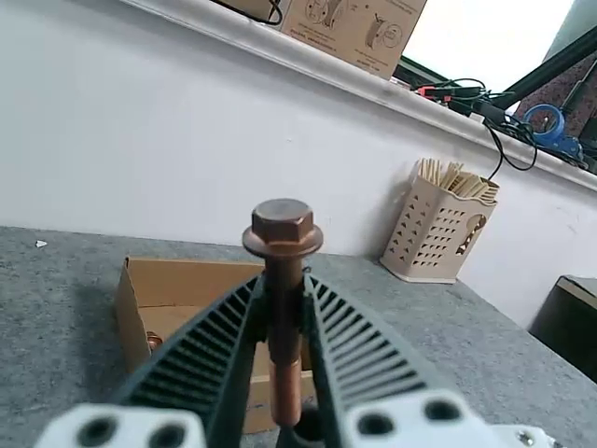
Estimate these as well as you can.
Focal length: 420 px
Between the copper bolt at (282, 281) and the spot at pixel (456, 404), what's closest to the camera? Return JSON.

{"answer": "spot at pixel (456, 404)"}

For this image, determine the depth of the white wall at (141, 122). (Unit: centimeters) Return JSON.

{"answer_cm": 44.4}

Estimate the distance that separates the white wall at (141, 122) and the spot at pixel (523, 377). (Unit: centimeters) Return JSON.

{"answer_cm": 57.3}

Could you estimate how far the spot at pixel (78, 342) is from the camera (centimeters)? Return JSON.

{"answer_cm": 32.3}

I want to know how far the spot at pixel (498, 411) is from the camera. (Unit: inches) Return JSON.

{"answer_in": 18.3}

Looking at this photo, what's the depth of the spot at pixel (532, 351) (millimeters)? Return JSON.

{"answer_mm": 660}

